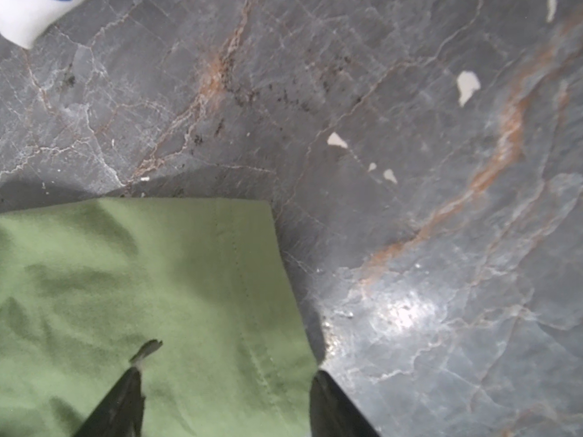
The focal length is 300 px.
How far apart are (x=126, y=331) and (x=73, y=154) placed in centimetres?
8.4

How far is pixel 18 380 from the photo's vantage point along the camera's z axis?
0.13m

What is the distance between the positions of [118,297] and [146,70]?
9.9cm

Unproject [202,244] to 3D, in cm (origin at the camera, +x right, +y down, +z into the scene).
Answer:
(-4.0, 1.1, 12.9)

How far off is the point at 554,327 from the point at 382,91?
4.24 inches

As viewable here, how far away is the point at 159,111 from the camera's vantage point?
0.404 ft

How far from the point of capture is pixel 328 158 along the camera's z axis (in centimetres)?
12.8

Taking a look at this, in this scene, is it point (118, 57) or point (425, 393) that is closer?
point (118, 57)

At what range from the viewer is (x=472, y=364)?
14.4cm

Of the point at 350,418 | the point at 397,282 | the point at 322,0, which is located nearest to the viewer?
the point at 350,418

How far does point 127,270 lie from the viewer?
0.13 m

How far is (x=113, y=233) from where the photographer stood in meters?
0.13

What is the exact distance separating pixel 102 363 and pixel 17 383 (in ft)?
0.15

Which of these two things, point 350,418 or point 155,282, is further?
point 155,282

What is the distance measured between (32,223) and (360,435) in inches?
5.97

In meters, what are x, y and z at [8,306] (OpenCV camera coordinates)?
(-0.143, 0.042, 0.127)

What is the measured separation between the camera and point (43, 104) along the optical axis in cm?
12.1

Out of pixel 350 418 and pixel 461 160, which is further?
pixel 461 160

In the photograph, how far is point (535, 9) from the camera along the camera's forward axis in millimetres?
120

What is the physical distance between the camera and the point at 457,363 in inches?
5.67

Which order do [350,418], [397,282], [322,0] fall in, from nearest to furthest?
[350,418] → [322,0] → [397,282]

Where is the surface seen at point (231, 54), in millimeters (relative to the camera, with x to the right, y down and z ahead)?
(-26, -63, 120)

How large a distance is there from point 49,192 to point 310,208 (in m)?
0.13
